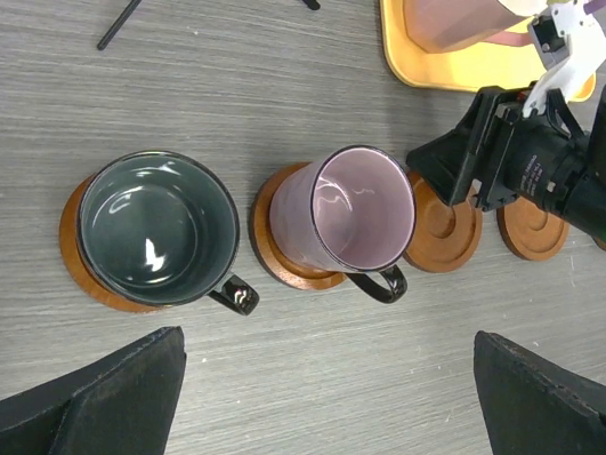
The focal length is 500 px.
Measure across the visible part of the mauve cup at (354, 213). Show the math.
True span: about 10.3 cm
Edge pixels: (284, 181), (410, 239)
Apparent span = sqrt((410 - 284)^2 + (239 - 181)^2) = 139 px
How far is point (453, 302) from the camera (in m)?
0.511
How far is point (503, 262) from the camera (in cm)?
54.4
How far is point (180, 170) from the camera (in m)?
0.302
